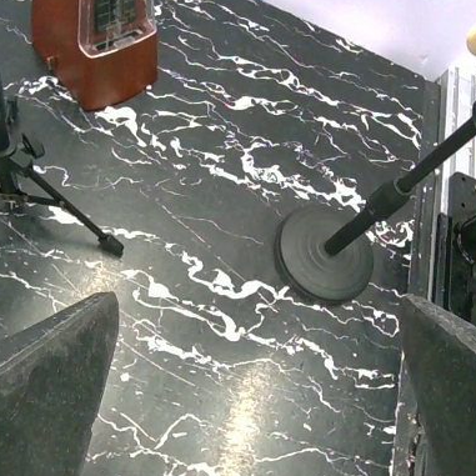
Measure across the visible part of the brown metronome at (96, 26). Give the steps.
Actual span ≈ 12.1 cm
Edges: (31, 26), (155, 26)
Span in the image = 155 - 31 = 124 px
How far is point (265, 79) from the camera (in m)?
0.586
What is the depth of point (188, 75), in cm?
54.9
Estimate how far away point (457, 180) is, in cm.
62.3
